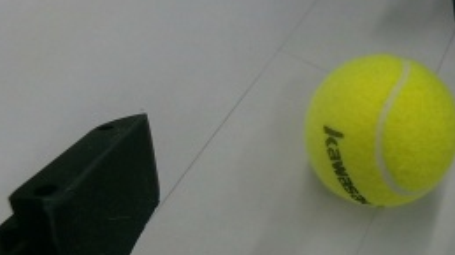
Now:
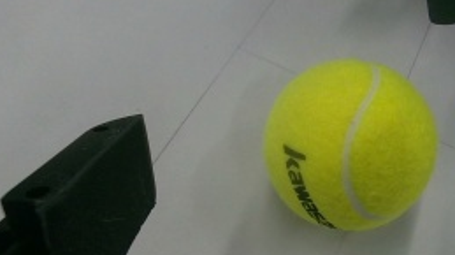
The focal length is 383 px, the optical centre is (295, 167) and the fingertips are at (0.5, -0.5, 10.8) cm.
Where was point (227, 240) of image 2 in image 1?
[268, 215]
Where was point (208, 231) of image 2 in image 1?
[250, 207]
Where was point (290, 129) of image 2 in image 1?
[330, 112]
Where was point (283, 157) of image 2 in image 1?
[323, 136]
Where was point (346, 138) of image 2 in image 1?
[379, 118]
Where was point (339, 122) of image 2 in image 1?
[373, 105]
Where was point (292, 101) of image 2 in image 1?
[331, 88]
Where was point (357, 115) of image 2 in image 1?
[389, 98]
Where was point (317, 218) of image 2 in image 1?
[351, 192]
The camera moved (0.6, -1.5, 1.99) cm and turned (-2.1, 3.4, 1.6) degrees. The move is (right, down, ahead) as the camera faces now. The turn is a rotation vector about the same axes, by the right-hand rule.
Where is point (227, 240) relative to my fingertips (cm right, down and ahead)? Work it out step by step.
Match in image 1: (268, 215)
Lens distortion: small
With the camera's turn undone = (268, 215) rotated by (2.1, -3.4, -1.6) degrees = (246, 202)
Parallax in y = 202 - 240 = -38 px
Pixels from centre = 202 - 167 = 35 px
Depth = (focal length * move down - pixels from centre * move ahead) / parallax = (383 * (-1.5) - 35 * 1.99) / (-38) = (-574.5 - 69.65) / (-38) = -644.15 / (-38) = 17.0 cm
Right of the camera = (x - centre x) * depth / focal length = (227 - 295) * 17.0 / 383 = -3.0 cm
Down from the camera = (y - centre y) * depth / focal length = (240 - 167) * 17.0 / 383 = 3.2 cm
Offset = (right, down, depth) - fingertips = (-3.0, 3.2, 17.0) - (0.5, -0.5, 10.8) = (-3.5, 3.7, 6.2) cm
Between the fingers? no
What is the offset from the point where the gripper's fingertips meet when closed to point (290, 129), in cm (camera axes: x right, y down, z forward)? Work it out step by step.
Match in image 1: (330, 112)
Lens distortion: small
With the camera's turn undone = (330, 112) rotated by (2.1, -3.4, -1.6) degrees = (306, 97)
Parallax in y = 97 - 129 = -32 px
Pixels from centre = 97 - 167 = -70 px
Depth = (focal length * move down - pixels from centre * move ahead) / parallax = (383 * (-1.5) - (-70) * 1.99) / (-32) = (-574.5 - (-139.3)) / (-32) = -435.2 / (-32) = 13.6 cm
Right of the camera = (x - centre x) * depth / focal length = (290 - 295) * 13.6 / 383 = -0.2 cm
Down from the camera = (y - centre y) * depth / focal length = (129 - 167) * 13.6 / 383 = -1.3 cm
Offset = (right, down, depth) - fingertips = (-0.2, -1.3, 13.6) - (0.5, -0.5, 10.8) = (-0.7, -0.8, 2.8) cm
Between the fingers? no
